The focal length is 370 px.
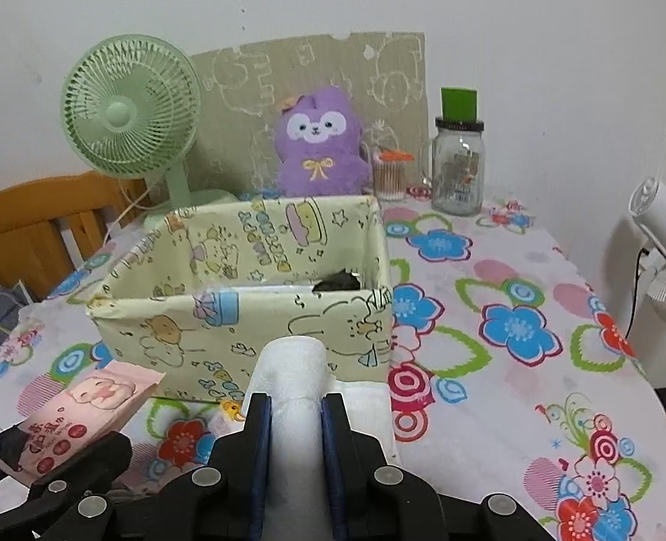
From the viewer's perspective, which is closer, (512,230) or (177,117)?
(177,117)

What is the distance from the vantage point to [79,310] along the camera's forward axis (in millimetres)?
381

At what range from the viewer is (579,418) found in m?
0.21

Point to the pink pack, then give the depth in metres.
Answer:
[81, 410], 0.125 metres

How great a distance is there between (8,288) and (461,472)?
4.170 feet

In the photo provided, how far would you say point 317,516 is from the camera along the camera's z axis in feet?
0.28

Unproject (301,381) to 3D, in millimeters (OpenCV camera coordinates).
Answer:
(-10, 37, 119)

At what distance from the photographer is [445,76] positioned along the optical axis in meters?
0.56

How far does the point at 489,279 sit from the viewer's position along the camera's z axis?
379 mm

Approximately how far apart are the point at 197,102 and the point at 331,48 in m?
0.27

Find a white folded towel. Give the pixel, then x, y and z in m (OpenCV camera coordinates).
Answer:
(294,380), at (-0.013, 0.036, 0.119)

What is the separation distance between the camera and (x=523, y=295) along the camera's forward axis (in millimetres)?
351

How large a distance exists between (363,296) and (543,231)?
423 mm

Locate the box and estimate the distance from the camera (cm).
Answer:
(237,309), 19.9 cm

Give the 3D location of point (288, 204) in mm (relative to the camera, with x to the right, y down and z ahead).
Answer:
(-39, -60, 327)

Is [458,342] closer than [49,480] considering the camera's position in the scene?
No

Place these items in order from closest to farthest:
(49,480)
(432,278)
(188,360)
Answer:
1. (49,480)
2. (188,360)
3. (432,278)

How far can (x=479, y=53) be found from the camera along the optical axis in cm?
53.3

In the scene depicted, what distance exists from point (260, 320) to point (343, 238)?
154 mm

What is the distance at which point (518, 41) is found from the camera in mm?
509
